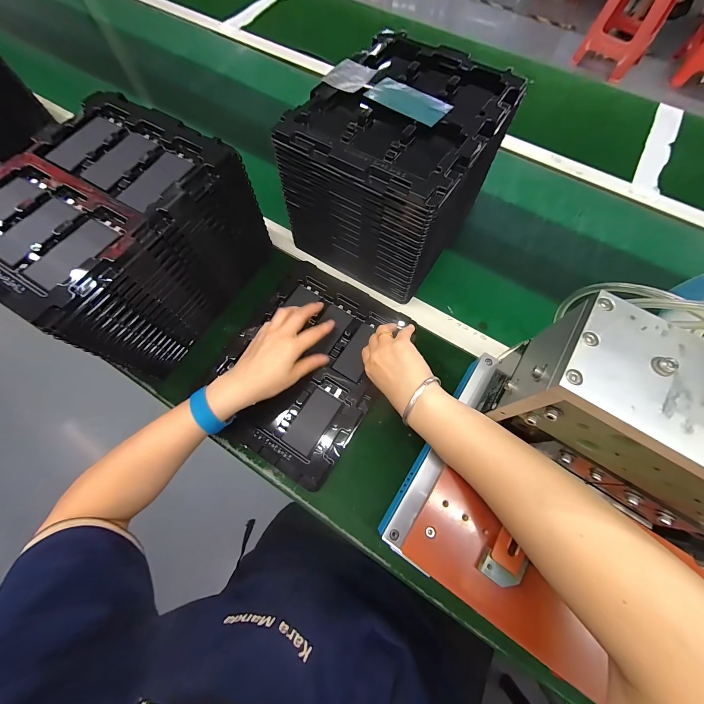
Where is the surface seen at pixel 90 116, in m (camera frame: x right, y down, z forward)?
(-0.319, -0.287, 0.365)

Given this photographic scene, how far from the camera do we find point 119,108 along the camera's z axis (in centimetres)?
36.7

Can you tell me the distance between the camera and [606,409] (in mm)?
172

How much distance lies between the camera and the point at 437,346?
17.64 inches

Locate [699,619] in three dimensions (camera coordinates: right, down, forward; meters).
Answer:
(0.186, 0.143, 0.160)

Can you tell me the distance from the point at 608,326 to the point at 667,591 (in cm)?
15.3

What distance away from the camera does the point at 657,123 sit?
0.627m

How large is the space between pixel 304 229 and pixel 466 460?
0.388 meters

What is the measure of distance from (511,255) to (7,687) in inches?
25.50

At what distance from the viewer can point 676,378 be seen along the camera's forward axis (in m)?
0.177

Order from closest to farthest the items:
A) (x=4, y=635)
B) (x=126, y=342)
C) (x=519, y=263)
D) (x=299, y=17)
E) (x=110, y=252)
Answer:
(x=4, y=635) < (x=110, y=252) < (x=126, y=342) < (x=519, y=263) < (x=299, y=17)

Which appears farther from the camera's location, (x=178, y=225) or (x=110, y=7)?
(x=110, y=7)

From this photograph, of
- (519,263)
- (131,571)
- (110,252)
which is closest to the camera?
(131,571)

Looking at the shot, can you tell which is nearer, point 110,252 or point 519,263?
point 110,252

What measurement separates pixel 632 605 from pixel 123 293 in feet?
1.538

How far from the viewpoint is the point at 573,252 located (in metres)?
0.525

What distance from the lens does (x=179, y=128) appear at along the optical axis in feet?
1.172

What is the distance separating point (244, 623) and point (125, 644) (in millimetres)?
83

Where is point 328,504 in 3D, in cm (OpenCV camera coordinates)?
(-3.0, 19.3, 37.8)

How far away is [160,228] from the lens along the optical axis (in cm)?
31.7

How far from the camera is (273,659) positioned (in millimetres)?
196

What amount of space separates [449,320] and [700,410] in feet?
1.011

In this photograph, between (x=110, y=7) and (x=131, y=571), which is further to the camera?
(x=110, y=7)
